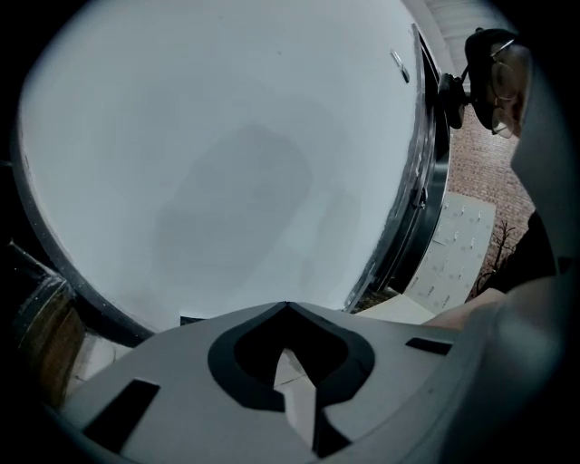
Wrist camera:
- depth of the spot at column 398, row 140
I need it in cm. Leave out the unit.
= 40.8
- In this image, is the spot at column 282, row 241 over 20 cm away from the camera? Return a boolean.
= true
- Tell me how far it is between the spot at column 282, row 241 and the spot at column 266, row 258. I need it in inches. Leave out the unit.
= 2.0
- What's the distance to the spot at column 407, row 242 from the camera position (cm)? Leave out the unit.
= 126.3
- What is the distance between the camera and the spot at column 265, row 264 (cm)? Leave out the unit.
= 28.8
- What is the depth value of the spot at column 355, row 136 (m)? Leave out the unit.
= 0.298
